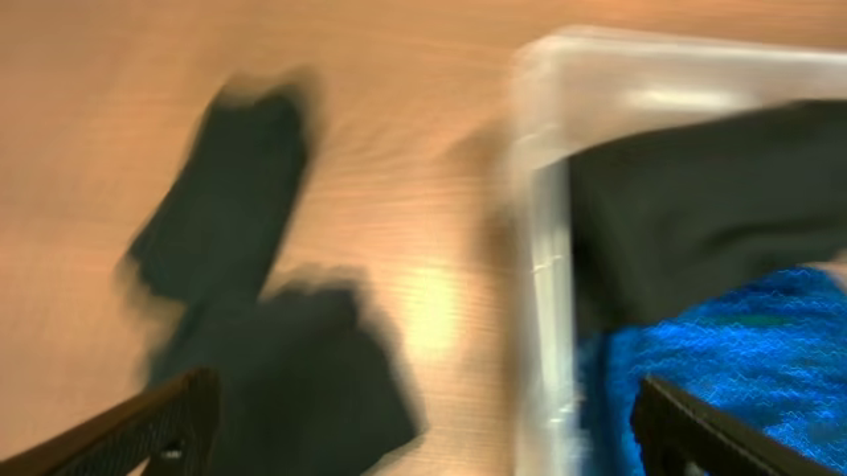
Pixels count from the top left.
lateral move to align with the black cloth located at (710, 198): 177 mm to the right
fingertip-to-blue garment located at (751, 349) lateral offset: 214 mm to the right
remaining TCP advance to the blue garment located at (751, 349): 148 mm
